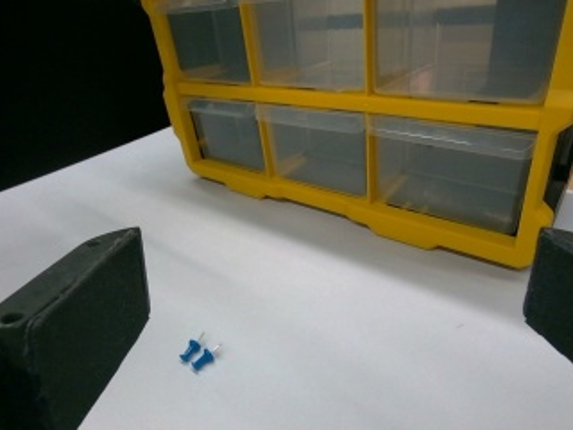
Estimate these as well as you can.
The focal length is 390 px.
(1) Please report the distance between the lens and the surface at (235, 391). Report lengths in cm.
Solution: About 22.4 cm.
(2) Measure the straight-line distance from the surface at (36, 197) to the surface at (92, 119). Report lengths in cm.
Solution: About 62.0 cm.
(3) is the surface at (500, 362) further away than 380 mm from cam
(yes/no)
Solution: No.
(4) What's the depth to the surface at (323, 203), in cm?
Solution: About 36.6 cm.
